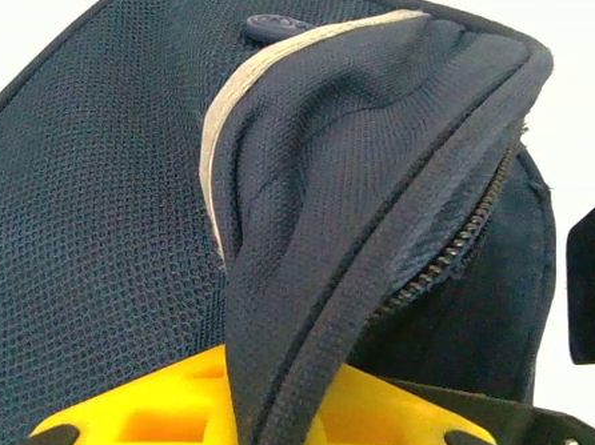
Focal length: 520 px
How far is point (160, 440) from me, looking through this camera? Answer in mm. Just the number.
72
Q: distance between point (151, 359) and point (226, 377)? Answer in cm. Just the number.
4.5
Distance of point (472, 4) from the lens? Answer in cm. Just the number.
42.7
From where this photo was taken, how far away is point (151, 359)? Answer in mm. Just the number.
116
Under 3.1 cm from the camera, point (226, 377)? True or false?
false
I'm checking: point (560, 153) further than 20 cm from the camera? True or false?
true
